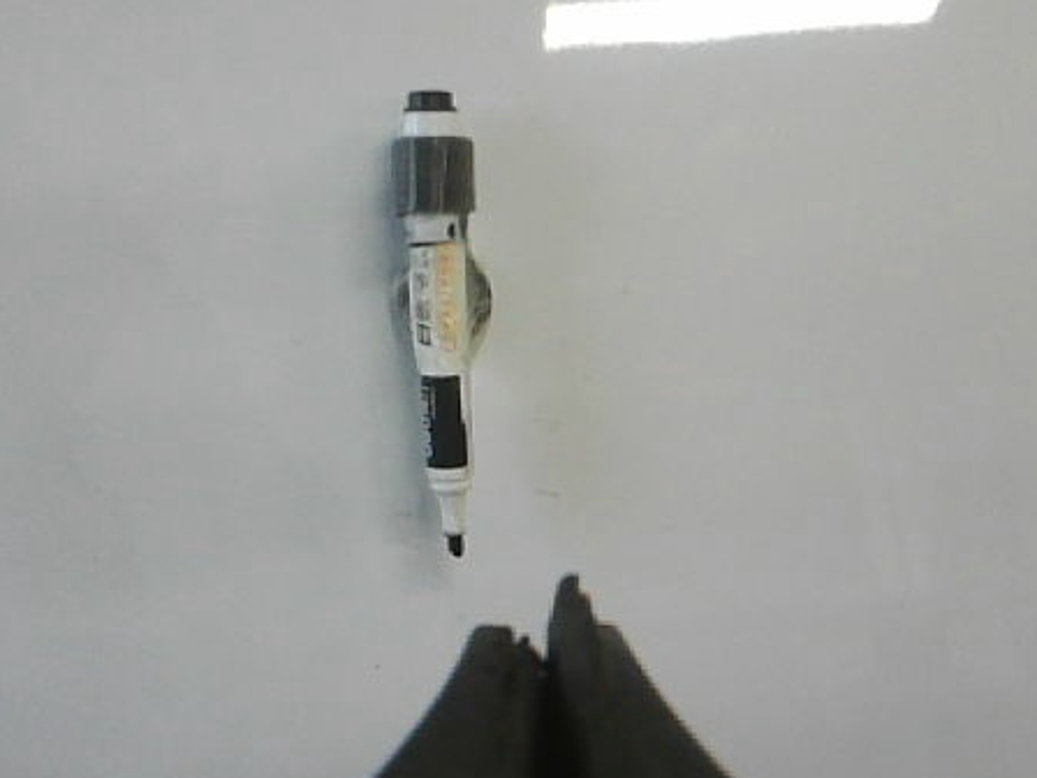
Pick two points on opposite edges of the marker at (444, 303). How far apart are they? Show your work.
True span ~ 14.3 cm
Edge pixels: (434, 90), (457, 555)
Span in pixels = sqrt((457 - 434)**2 + (555 - 90)**2) = 466 px
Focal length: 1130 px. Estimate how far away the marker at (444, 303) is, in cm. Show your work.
Depth = focal length * true span / span in pixels = 1130 * 14.3 / 466 = 34.7 cm
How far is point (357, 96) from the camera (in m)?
0.337
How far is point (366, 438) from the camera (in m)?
0.366
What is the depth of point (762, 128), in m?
0.347
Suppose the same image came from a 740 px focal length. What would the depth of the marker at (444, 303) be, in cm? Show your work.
Depth = focal length * true span / span in pixels = 740 * 14.3 / 466 = 22.7 cm
